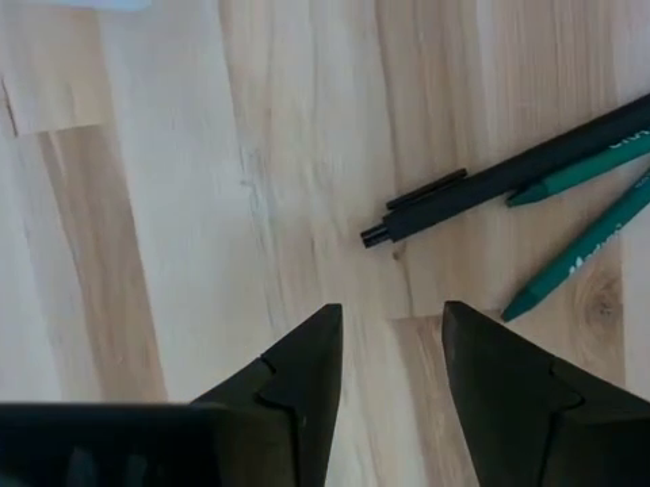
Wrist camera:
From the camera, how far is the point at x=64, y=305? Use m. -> That's 0.175 meters.
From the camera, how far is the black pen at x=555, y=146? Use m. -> That's 0.140 meters.
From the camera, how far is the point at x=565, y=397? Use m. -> That's 0.059 meters.
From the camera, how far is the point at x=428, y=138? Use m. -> That's 0.151 meters.
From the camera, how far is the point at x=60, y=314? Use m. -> That's 0.176 meters.
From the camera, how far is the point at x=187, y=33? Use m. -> That's 0.156 meters.
